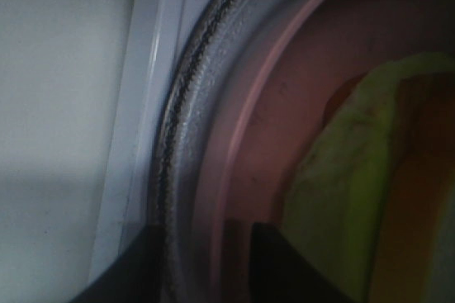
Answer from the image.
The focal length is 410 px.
remaining end effector advance to the pink plate seen at (274, 130):
42 millimeters.
end effector lateral offset to the pink plate seen at (274, 130):
Right: 25 millimeters.
fingers to the sandwich seen at (357, 212) forward along the approach axis:
32 millimeters.
sideways offset of the sandwich seen at (357, 212) from fingertips:
Right: 56 millimeters.
